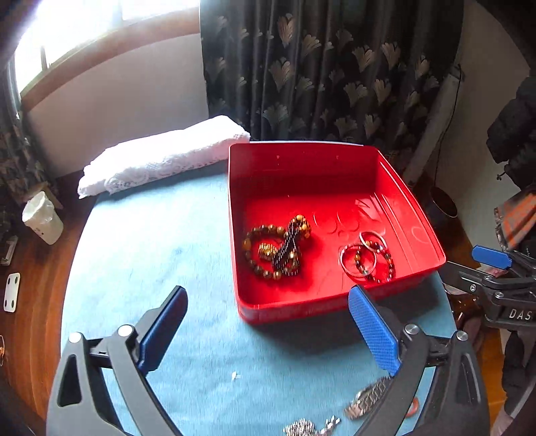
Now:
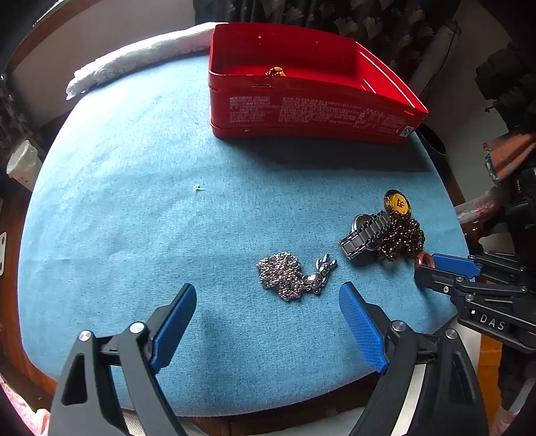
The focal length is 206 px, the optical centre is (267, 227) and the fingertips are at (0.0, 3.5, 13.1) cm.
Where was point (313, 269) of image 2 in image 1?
[323, 426]
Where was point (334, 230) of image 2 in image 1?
[342, 399]
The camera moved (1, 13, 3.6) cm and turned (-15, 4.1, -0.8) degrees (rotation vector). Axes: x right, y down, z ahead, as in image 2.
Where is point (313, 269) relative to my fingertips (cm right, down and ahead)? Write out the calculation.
Same point in image 1: (323, 426)
Lens distortion: too large to triangulate
Estimated depth ≈ 14.2 cm
Right of the camera ≈ 3.3 cm
Down from the camera ≈ 3.0 cm
Offset = (right, down, depth) - fingertips = (3.3, 3.0, 14.2) - (0.0, 3.5, 13.1) = (3.3, -0.5, 1.1) cm
Would the fingertips close on that exact spot? maybe
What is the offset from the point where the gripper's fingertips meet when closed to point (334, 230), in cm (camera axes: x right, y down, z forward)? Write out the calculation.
Same point in image 1: (342, 399)
Lens distortion: too large to triangulate
Estimated depth ≈ 15.6 cm
Right of the camera = (x - centre x) · depth / focal length = (334 - 267) · 15.6 / 206 = 5.1 cm
Down from the camera = (y - centre y) · depth / focal length = (230 - 227) · 15.6 / 206 = 0.2 cm
Offset = (right, down, depth) - fingertips = (5.1, 0.2, 15.6) - (0.0, 3.5, 13.1) = (5.1, -3.3, 2.5) cm
Would the fingertips close on that exact spot? no
